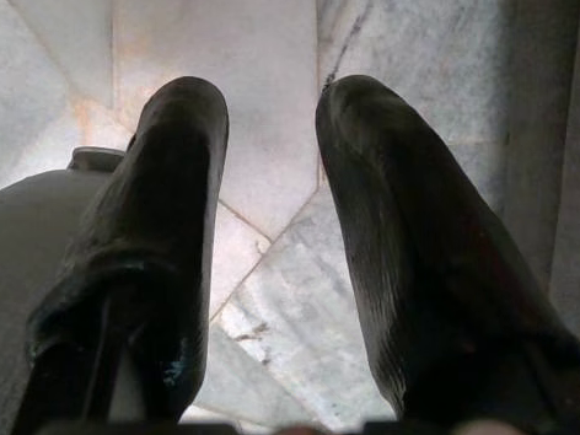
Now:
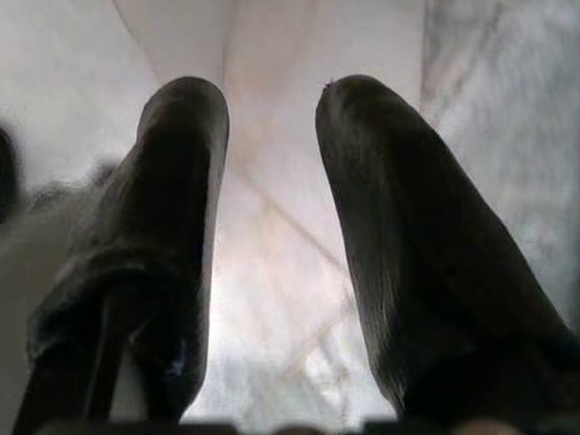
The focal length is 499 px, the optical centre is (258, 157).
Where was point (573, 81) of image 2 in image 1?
[474, 16]
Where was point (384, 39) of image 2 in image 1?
out of view
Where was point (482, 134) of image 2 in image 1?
[384, 77]
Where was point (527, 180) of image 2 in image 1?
[434, 120]
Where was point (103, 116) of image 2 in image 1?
out of view
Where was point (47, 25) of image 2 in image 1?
out of view
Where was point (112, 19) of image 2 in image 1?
out of view
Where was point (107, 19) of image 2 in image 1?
out of view
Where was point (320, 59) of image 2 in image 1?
[209, 13]
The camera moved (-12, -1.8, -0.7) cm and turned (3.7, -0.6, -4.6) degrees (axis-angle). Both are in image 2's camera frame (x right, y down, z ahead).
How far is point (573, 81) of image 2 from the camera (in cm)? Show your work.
Same point in image 1: (474, 16)
Lens distortion: small
Corrected for the turn = (474, 16) rotated by (-3.7, 0.6, 4.6) degrees = (486, 67)
Disparity in x = 486 − 573 = -87 px
Pixels from centre = 486 − 258 = 228 px
Depth = (focal length × move right − pixels from centre × move ahead) / disparity = (499 × (-12) − 228 × (-0.7)) / (-87) = (-5988 − (-159.6)) / (-87) = -5828.4 / (-87) = 67.0 cm
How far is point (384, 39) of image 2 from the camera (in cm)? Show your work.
Same point in image 1: out of view, so can't triangulate
Depth by eye ≈ 64.1 cm
